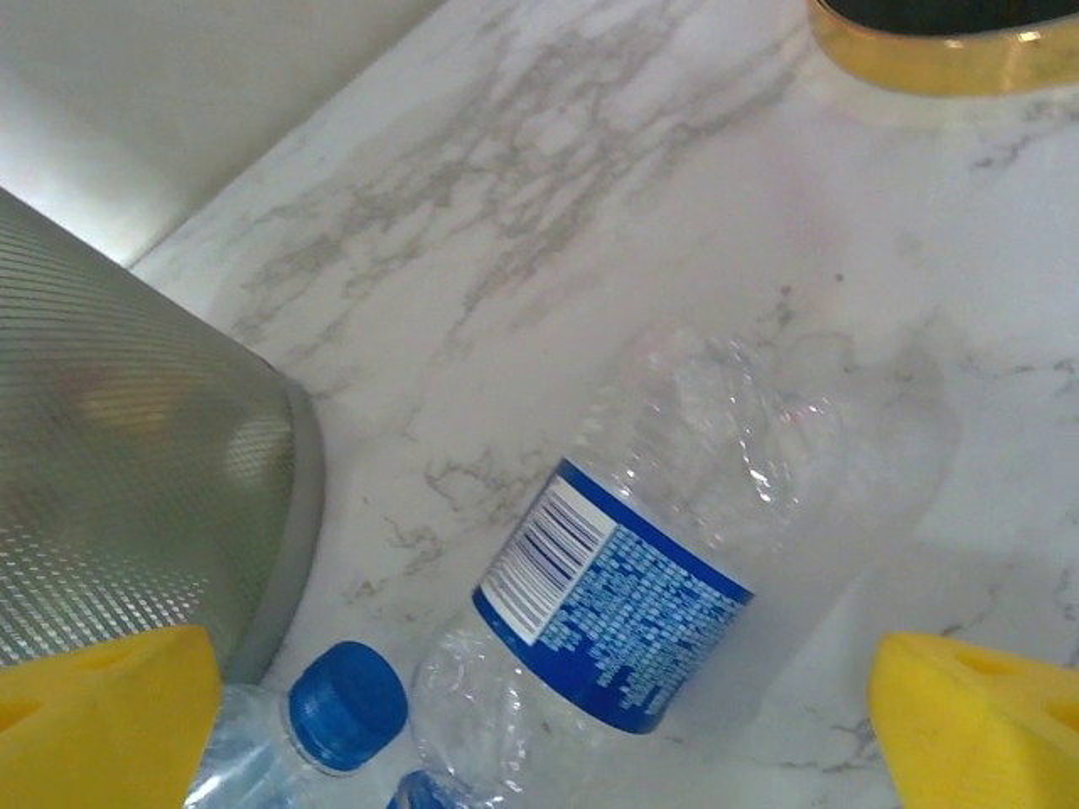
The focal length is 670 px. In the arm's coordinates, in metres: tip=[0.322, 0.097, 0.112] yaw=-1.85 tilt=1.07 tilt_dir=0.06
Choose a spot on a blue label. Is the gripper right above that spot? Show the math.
Blue label: at (594, 597)
Where the gripper would land: (748, 729)
Offset right in the image ≈ -0.014 m
Offset up in the image ≈ 0.022 m
Image right, in the arm's axes = (cos(yaw), sin(yaw)) = (cos(-1.85), sin(-1.85)) = (-0.276, -0.961)
Image up, in the arm's axes = (-sin(yaw), cos(yaw)) = (0.961, -0.276)
Move = offset right · image right + offset up · image up = -0.014 · (-0.276, -0.961) + 0.022 · (0.961, -0.276) = (0.025, 0.007) m
New position = tip + move = (0.322, 0.097) + (0.025, 0.007) = (0.347, 0.104) m
Distance to move = √(0.025² + 0.007²) = 0.026 m
Lined up (within 0.02 m)? 0.026 ≥ 0.02, so no
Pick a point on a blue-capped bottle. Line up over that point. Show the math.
Blue-capped bottle: at (692, 472)
Where the gripper would land: (748, 729)
Offset right in the image ≈ 0.011 m (as if seen from straight overhead; perspective puts the point's pixel left of the landing spot)
Offset up in the image ≈ 0.047 m
Image right, in the arm's axes = (cos(yaw), sin(yaw)) = (cos(-1.85), sin(-1.85)) = (-0.276, -0.961)
Image up, in the arm's axes = (-sin(yaw), cos(yaw)) = (0.961, -0.276)
Move = offset right · image right + offset up · image up = 0.011 · (-0.276, -0.961) + 0.047 · (0.961, -0.276) = (0.042, -0.024) m
New position = tip + move = (0.322, 0.097) + (0.042, -0.024) = (0.364, 0.073) m
Distance to move = √(0.042² + (-0.024)²) = 0.048 m
Lined up before moving (within 0.02 m)? 0.048 ≥ 0.02, so no
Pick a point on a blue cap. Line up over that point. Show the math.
Blue cap: at (346, 703)
Where the gripper would land: (748, 729)
Offset right in the image ≈ -0.097 m
Offset up in the image ≈ 0.007 m
Image right, in the arm's axes = (cos(yaw), sin(yaw)) = (cos(-1.85), sin(-1.85)) = (-0.276, -0.961)
Image up, in the arm's axes = (-sin(yaw), cos(yaw)) = (0.961, -0.276)
Move = offset right · image right + offset up · image up = -0.097 · (-0.276, -0.961) + 0.007 · (0.961, -0.276) = (0.033, 0.091) m
New position = tip + move = (0.322, 0.097) + (0.033, 0.091) = (0.355, 0.188) m
Distance to move = √(0.033² + 0.091²) = 0.097 m
Lined up before moving (within 0.02 m)? 0.097 ≥ 0.02, so no
